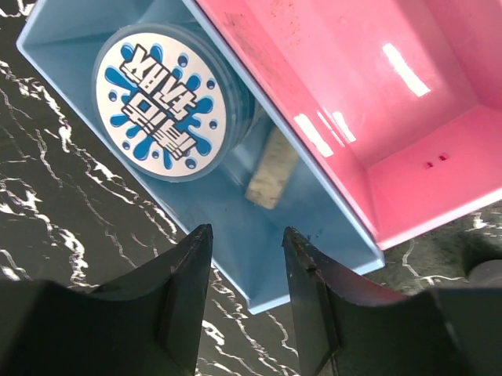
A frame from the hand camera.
1. Let me know the depth of the light blue bin located at [212, 207]. (Unit: centimeters)
17.5 centimeters
2. Relative to the TCP, is the round blue disc off to the right? (Y/N)
N
3. What's the spacing between the jaw tips and the pink bin located at [353, 94] in centimeters?
9.6 centimeters
4. Tell me the distance between the camera and the pale tan block. (Unit: centimeters)
18.9 centimeters
5. The pale tan block: left or right of the hand?
right
